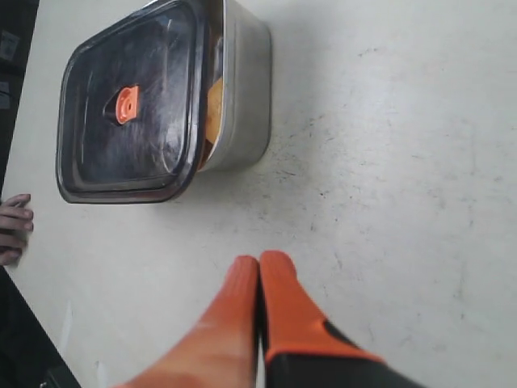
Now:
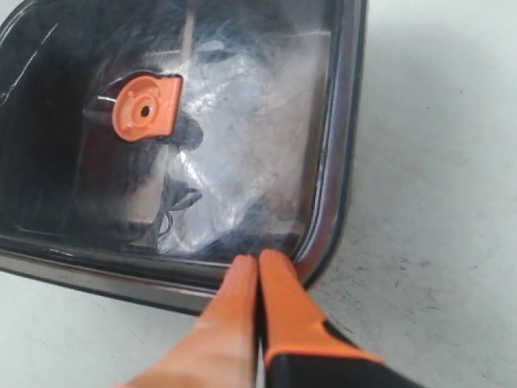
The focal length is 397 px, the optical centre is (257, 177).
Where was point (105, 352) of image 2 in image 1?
[177, 251]
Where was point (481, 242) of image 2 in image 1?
[345, 88]
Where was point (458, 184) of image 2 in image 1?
[328, 61]
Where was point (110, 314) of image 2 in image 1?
[175, 228]
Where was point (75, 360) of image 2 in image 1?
[164, 264]
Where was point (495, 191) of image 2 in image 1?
[347, 55]
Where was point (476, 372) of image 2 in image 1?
[357, 165]
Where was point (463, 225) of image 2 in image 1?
[335, 83]
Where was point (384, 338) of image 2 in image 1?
[310, 169]
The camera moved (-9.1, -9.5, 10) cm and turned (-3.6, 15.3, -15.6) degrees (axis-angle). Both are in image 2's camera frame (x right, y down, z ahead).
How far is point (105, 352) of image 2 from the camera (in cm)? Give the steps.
Same point in image 1: (177, 251)
Lens distortion: small
Corrected for the turn = (177, 251) rotated by (3.6, -15.3, 15.6) degrees = (44, 190)
Disparity in y = 190 − 352 = -162 px
Pixels from centre = 190 − 177 = 13 px
Depth = (focal length × move down − pixels from centre × move ahead) / disparity = (397 × (-9.5) − 13 × 10) / (-162) = (-3771.5 − 130) / (-162) = -3901.5 / (-162) = 24.1 cm
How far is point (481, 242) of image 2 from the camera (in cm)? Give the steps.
Same point in image 1: (345, 88)
Lens distortion: small
Corrected for the turn = (345, 88) rotated by (3.6, -15.3, 15.6) degrees = (263, 77)
Disparity in x = 263 − 481 = -218 px
Pixels from centre = 263 − 257 = 6 px
Depth = (focal length × move right − pixels from centre × move ahead) / disparity = (397 × (-9.1) − 6 × 10) / (-218) = (-3612.7 − 60) / (-218) = -3672.7 / (-218) = 16.8 cm
